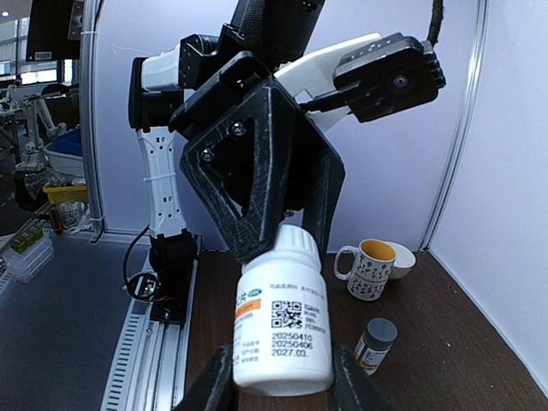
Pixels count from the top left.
| more distant: the spot at pixel [475, 304] or the spot at pixel [76, 380] | The spot at pixel [475, 304]. |
| more distant: the spot at pixel [73, 278] or the spot at pixel [137, 156] | The spot at pixel [137, 156]. |
| more distant: the spot at pixel [322, 88] or the spot at pixel [344, 185] | The spot at pixel [344, 185]. |
| the spot at pixel [56, 199] distance from lens | 0.752 meters. |
| the spot at pixel [344, 185] → the spot at pixel [56, 199] length | 0.899 meters. |
| distance between the spot at pixel [475, 304] and the spot at pixel [73, 278] | 1.000 meters. |
